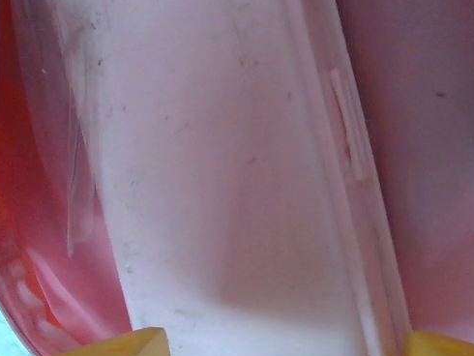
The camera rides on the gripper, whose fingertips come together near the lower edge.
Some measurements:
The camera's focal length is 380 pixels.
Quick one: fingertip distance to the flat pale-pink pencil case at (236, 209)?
Measured at the fingertips, my distance to the flat pale-pink pencil case at (236, 209) is 0.039 m.

